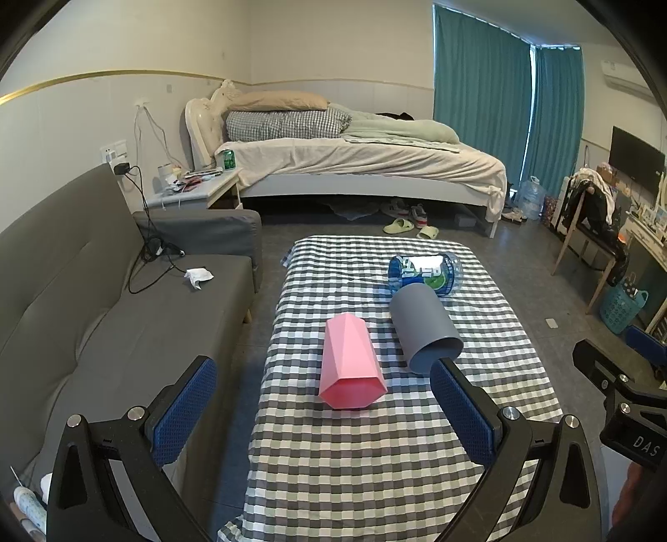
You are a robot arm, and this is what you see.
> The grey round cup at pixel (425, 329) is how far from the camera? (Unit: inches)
Its depth is about 10.6 inches.
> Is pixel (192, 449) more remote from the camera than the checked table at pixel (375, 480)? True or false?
True
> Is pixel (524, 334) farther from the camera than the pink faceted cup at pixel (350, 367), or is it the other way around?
Pixel (524, 334), I'd say.
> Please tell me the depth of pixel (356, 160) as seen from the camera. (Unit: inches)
Somewhere near 56.7 inches.
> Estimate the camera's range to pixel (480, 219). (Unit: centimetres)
Roughly 173.0 centimetres from the viewpoint.
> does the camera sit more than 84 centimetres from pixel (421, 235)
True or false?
True
